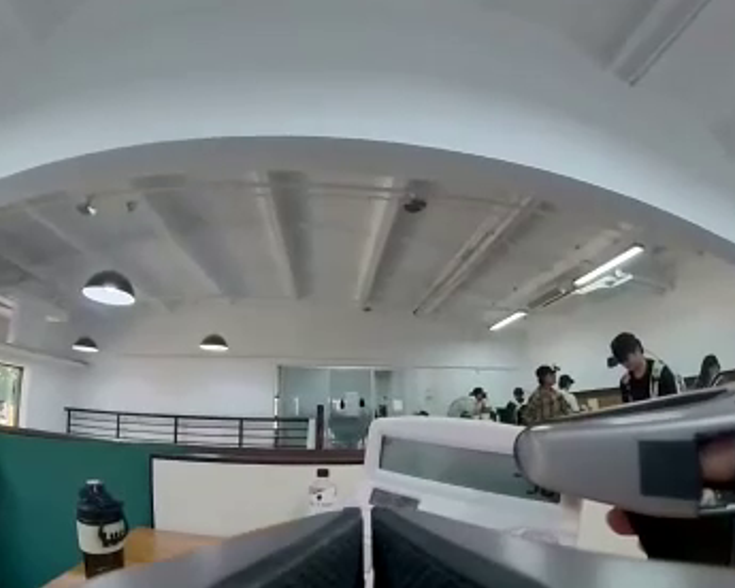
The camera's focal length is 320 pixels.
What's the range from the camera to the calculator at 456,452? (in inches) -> The depth is 5.2 in.
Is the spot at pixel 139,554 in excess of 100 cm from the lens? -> No
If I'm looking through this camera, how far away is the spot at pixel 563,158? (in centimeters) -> Somewhere near 138.3 cm.
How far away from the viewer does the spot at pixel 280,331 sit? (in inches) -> Estimated at 221.9 in.
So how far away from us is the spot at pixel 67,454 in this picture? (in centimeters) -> 65.0 cm.
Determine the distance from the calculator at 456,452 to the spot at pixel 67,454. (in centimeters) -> About 112.6 cm apart.
